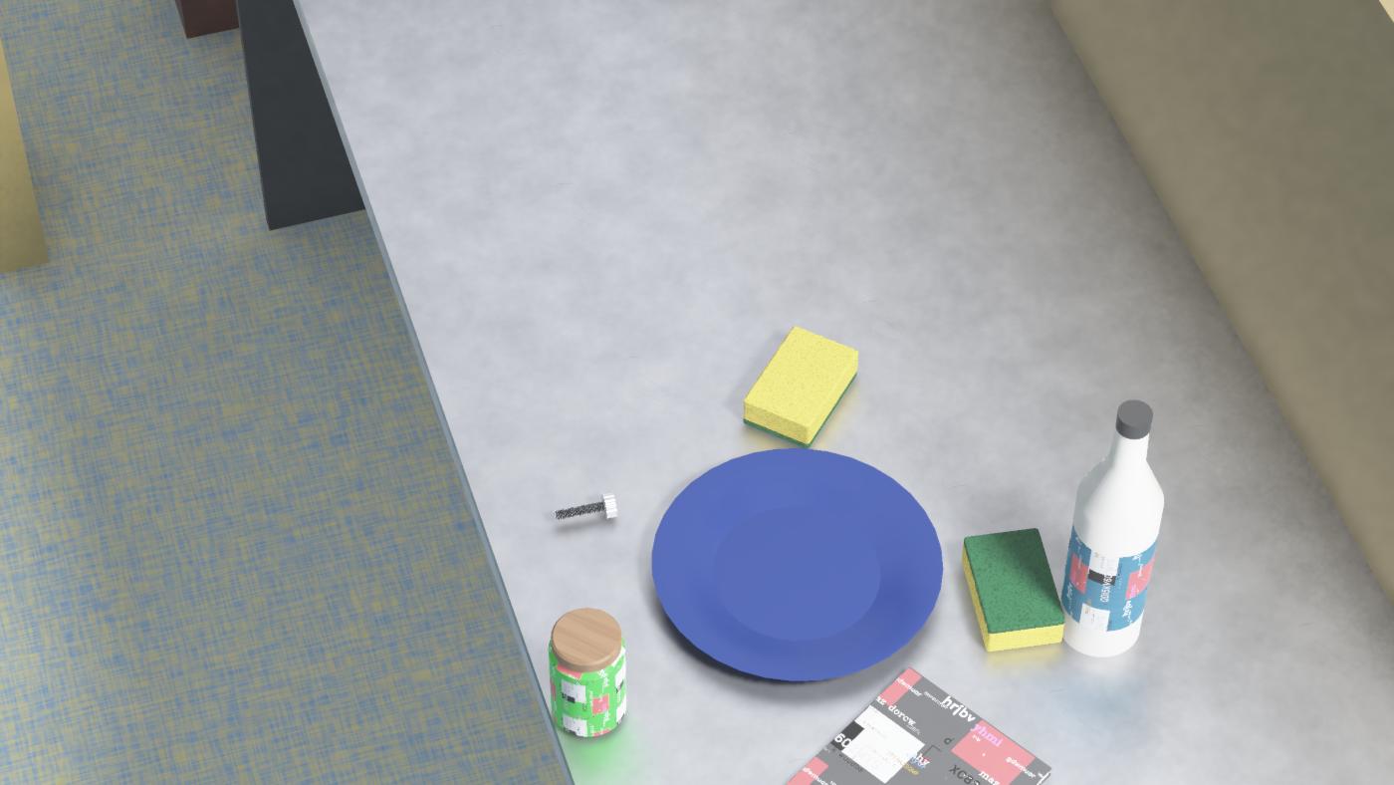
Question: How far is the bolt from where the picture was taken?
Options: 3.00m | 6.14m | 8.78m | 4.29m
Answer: 3.00m

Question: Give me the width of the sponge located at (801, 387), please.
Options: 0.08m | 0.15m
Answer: 0.08m

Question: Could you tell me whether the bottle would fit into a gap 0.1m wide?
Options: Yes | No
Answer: Yes

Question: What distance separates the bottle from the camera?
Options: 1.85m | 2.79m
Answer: 2.79m

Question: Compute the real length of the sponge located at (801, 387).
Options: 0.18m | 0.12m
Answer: 0.12m

